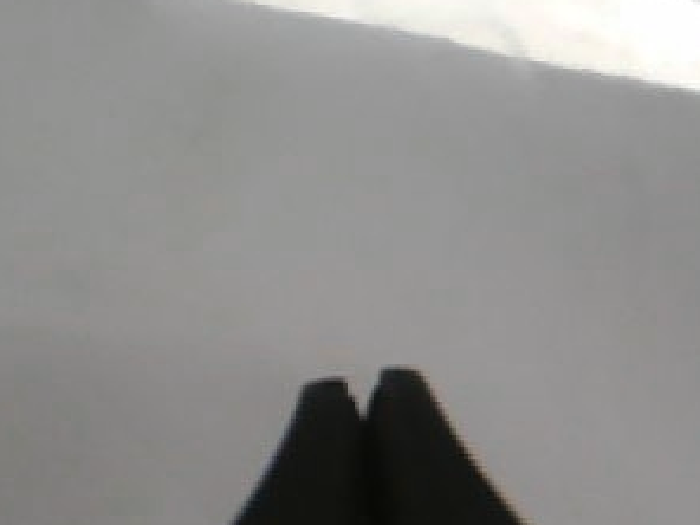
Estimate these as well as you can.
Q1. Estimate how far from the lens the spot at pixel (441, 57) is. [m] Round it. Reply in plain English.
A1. Somewhere near 0.22 meters.

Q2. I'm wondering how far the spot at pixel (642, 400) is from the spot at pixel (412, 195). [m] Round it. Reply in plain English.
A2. The distance is about 0.05 meters.

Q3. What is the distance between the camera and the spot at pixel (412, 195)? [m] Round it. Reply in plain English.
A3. Approximately 0.21 meters.

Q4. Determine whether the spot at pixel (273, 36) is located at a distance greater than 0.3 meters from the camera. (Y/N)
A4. N

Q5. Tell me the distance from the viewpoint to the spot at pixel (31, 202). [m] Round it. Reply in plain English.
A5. Maybe 0.21 meters.

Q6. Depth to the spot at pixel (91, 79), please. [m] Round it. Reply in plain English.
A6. Somewhere near 0.21 meters.

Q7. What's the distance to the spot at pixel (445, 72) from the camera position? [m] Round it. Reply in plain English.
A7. Around 0.22 meters.

